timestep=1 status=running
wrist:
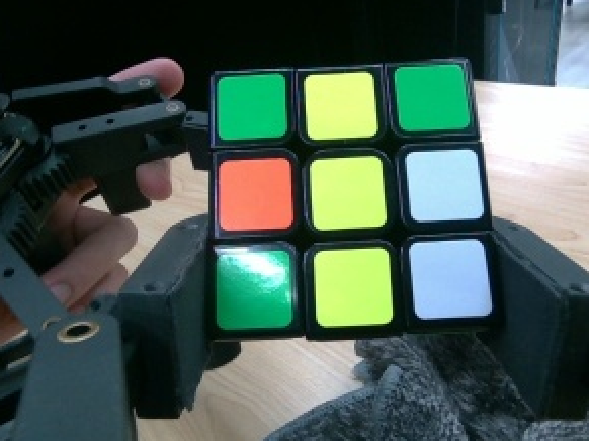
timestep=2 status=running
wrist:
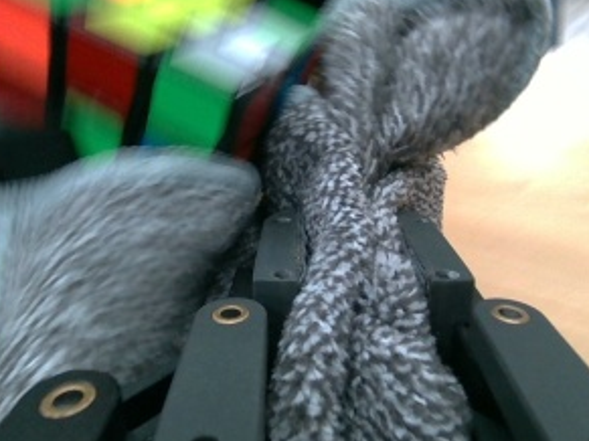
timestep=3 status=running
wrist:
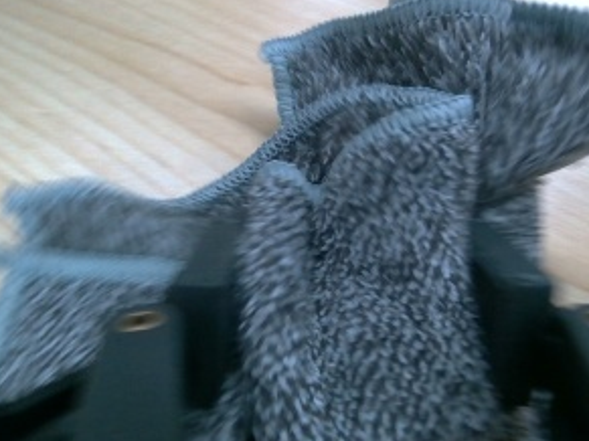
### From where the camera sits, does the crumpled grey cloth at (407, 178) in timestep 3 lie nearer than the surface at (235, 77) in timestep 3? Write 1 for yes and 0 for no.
1

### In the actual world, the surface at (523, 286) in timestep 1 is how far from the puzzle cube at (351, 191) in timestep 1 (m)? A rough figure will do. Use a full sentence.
The distance from the surface at (523, 286) in timestep 1 to the puzzle cube at (351, 191) in timestep 1 is 0.04 meters.

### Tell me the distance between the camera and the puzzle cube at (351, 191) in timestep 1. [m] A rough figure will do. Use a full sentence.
In camera coordinates, the puzzle cube at (351, 191) in timestep 1 has a depth of 0.09 meters.

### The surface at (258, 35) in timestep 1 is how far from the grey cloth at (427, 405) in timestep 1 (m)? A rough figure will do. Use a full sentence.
Measured in 3D, the distance from the grey cloth at (427, 405) in timestep 1 to the surface at (258, 35) in timestep 1 is 1.24 meters.

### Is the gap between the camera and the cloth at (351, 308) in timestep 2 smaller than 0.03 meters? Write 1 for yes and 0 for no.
0

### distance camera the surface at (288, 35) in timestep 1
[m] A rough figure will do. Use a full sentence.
Judging by eye, the surface at (288, 35) in timestep 1 is 1.32 meters from the camera.

